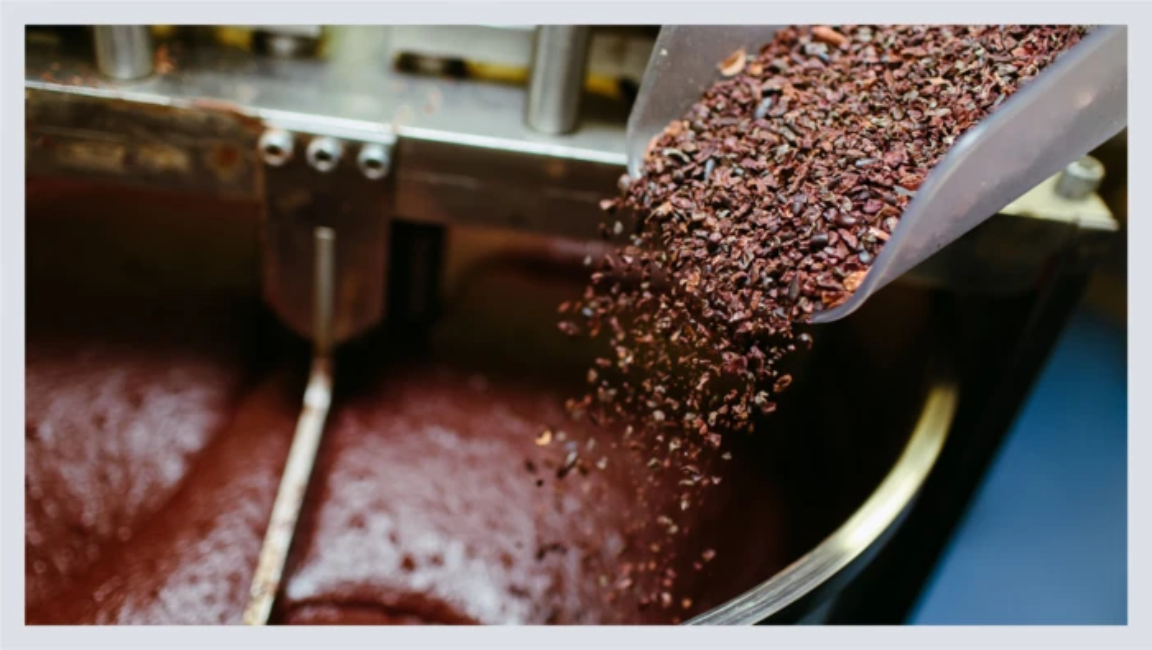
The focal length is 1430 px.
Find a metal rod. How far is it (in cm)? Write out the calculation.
Pixel: (300, 445)
Edges: (264, 622), (333, 234)
Apparent size = √((333 - 264)² + (622 - 234)²) = 394 px
True size ≈ 16.3 cm
Depth = focal length · true size / apparent size = 1430 · 16.3 / 394 = 59.2 cm
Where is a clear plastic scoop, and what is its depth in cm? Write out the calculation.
Pixel: (968, 163)
Edges: (632, 114), (1121, 129)
Apparent size = √((1121 - 632)² + (129 - 114)²) = 489 px
True size ≈ 14.7 cm
Depth = focal length · true size / apparent size = 1430 · 14.7 / 489 = 43.0 cm
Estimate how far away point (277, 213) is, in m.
0.585
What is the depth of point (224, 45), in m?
0.591
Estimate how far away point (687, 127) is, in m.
0.513
